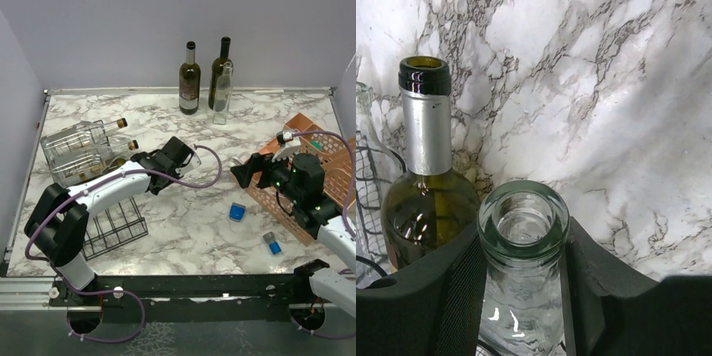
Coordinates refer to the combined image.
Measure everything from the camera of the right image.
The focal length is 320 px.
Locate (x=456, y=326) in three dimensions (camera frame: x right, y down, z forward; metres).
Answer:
(-0.020, 0.038, 0.081)

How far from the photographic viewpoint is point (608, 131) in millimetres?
198

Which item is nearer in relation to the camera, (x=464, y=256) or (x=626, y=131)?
(x=464, y=256)

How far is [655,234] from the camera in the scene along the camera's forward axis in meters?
0.21

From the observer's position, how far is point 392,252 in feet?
0.78

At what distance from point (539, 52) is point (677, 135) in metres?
0.10

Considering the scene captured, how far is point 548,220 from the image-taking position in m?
0.13

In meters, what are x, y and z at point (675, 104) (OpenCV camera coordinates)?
(0.076, -0.040, 0.172)

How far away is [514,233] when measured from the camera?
127mm

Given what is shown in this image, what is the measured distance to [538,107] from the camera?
0.22m

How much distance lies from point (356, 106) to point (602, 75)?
183 millimetres

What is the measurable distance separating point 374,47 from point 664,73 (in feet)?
0.77

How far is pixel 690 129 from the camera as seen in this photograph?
17.4 cm

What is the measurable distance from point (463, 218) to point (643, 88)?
14.7 cm

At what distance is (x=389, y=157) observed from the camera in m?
0.29

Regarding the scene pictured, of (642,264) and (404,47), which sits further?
(404,47)

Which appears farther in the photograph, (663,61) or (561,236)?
(663,61)
